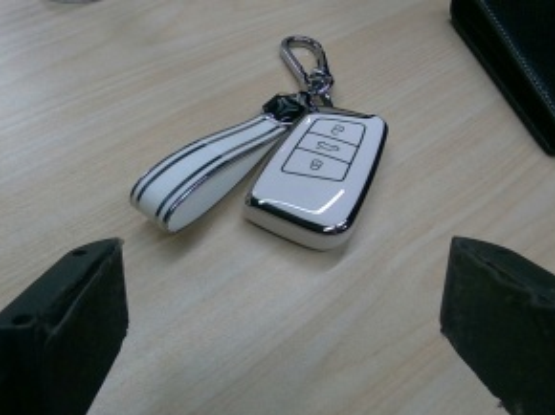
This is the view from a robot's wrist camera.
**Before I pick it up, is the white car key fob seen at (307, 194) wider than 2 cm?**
Yes

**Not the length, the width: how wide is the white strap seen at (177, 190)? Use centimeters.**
2.1

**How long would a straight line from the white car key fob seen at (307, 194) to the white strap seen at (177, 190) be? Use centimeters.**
4.5

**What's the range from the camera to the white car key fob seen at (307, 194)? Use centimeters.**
14.7

